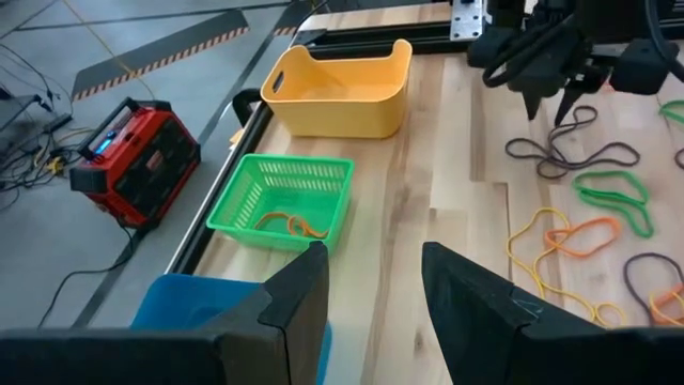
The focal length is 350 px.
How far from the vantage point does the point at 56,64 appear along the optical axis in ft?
9.890

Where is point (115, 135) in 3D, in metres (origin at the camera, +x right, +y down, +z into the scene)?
(-0.991, -0.261, 1.484)

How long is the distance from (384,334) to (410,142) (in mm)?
258

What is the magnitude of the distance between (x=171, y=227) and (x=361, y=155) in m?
1.418

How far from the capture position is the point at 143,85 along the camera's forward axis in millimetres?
2485

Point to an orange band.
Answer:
[289, 222]

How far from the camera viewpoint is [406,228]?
0.399m

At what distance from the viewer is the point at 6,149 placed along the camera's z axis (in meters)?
2.316

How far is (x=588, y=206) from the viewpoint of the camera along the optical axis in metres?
0.369

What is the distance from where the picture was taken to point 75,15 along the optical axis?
12.022 ft

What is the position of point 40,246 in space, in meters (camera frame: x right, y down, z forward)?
(-1.534, 0.255, 1.721)

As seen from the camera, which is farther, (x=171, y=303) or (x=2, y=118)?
(x=2, y=118)

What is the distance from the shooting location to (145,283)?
1450 millimetres

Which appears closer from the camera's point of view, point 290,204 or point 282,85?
point 290,204

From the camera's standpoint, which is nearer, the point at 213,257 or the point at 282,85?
the point at 213,257

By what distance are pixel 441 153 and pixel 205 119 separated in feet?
6.337

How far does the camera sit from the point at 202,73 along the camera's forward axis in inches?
95.74

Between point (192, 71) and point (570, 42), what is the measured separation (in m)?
2.638
